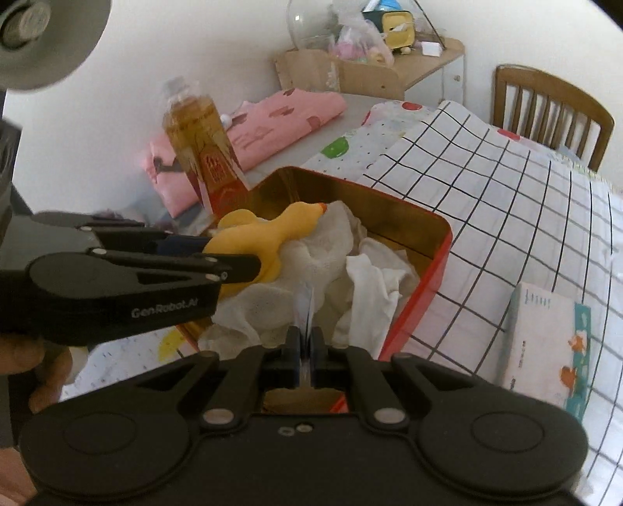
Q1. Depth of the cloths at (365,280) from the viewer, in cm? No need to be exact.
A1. Looks like 17 centimetres.

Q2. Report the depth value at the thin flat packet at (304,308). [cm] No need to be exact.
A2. Looks like 14 centimetres.

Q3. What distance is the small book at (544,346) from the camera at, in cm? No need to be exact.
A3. It's roughly 16 centimetres from the lens.

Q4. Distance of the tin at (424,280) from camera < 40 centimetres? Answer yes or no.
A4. yes

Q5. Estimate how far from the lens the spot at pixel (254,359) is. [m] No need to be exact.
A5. Roughly 0.09 metres.

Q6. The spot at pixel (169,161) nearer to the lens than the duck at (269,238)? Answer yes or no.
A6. no

